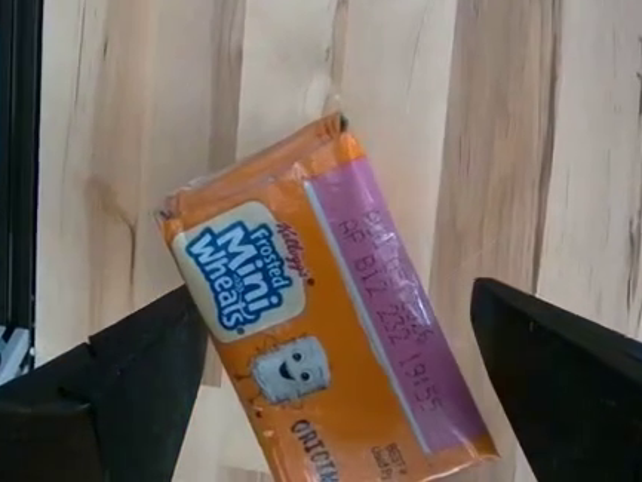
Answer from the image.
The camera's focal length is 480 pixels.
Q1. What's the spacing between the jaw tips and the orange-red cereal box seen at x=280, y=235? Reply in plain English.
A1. Straight-line range from the fingertips to the orange-red cereal box seen at x=280, y=235: 3.0 cm.

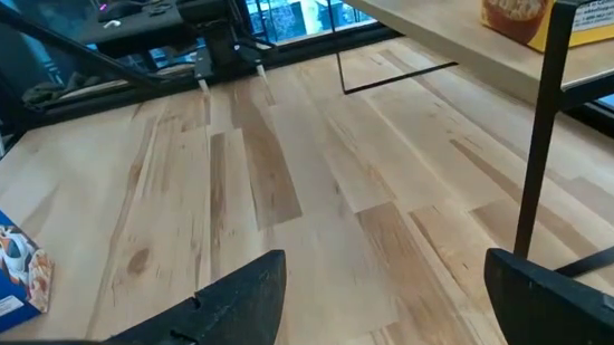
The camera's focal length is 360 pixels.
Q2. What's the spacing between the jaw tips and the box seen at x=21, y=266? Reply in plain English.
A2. Straight-line range from the fingertips to the box seen at x=21, y=266: 33.6 cm.

